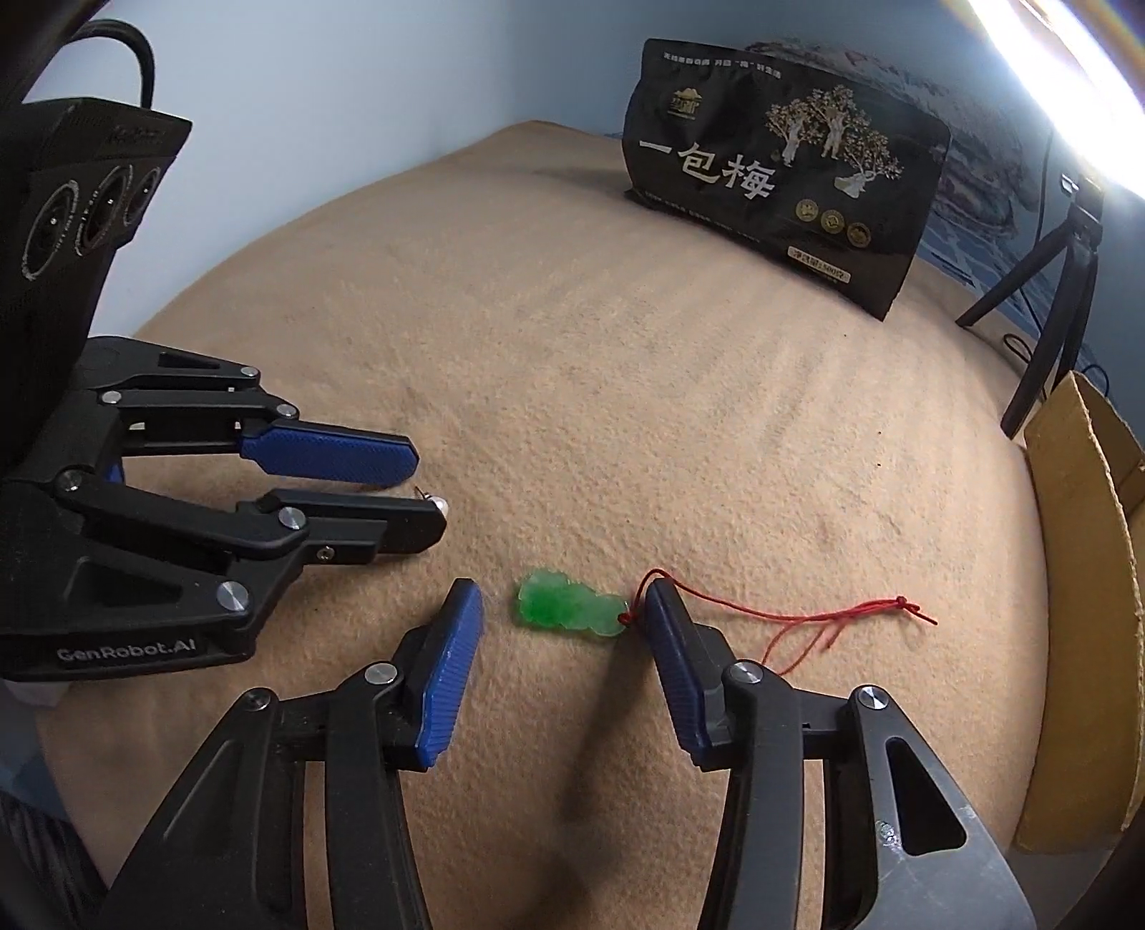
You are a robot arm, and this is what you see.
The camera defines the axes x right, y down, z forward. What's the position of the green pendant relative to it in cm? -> (-0.4, 3.6, 12.1)
